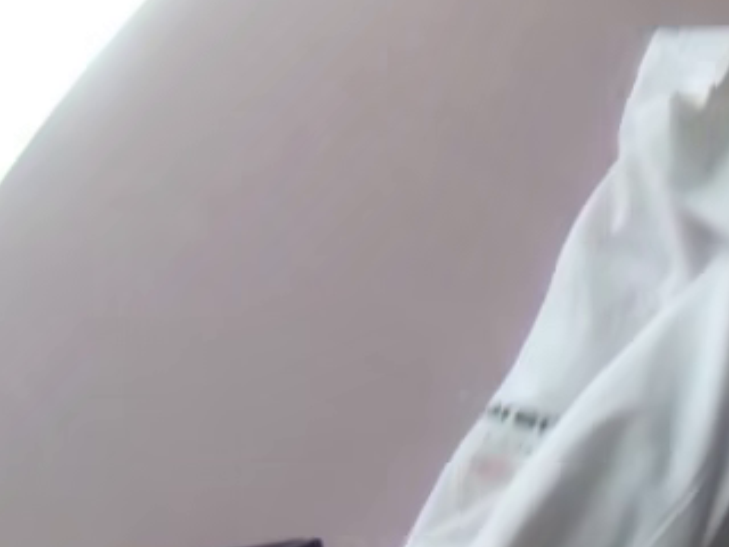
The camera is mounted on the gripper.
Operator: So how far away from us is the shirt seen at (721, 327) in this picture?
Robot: That's 10.0 inches.
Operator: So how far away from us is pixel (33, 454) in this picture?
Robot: That's 15.7 inches.
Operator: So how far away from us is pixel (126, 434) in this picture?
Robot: That's 15.2 inches.
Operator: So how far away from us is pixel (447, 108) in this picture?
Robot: That's 16.1 inches.
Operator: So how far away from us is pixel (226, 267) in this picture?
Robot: That's 16.0 inches.
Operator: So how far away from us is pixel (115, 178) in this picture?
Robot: That's 18.0 inches.
